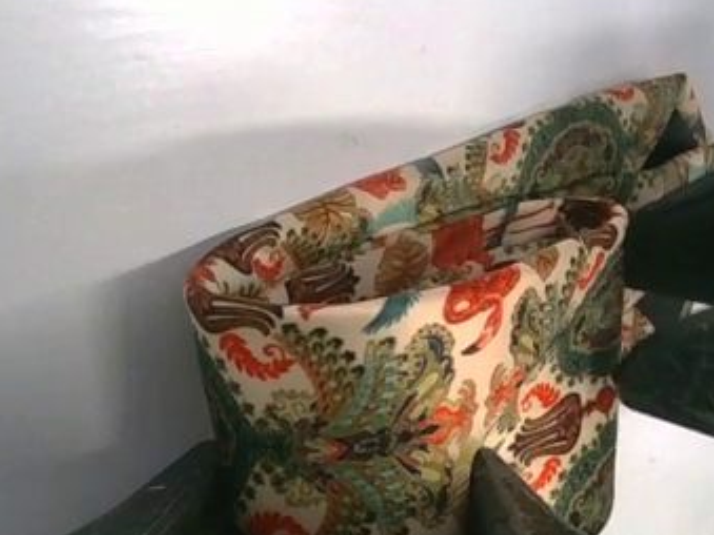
- how far is it the spot at pixel 314,354 to the spot at pixel 620,3
Use mm. Number only.
= 144
- how far is it the spot at pixel 504,449 to the spot at pixel 325,167
Use mm. Number only.
= 59
- how far is it the spot at pixel 224,485 to the spot at pixel 491,55
Use mm. Number only.
= 107
- For this image, determine the depth of the spot at pixel 666,20. Use mm. Number only.
= 234
- From the camera's point of view, how much farther is the spot at pixel 620,3 than the spot at pixel 491,55, in mm? Number only.
= 29
- What's the z-distance of the spot at pixel 504,449 from the camera, in mm? Number only.
= 139
- Looking at this photo, is the spot at pixel 314,354 farther from the camera than the spot at pixel 325,167? Write 1 for yes and 0 for no.
= 0
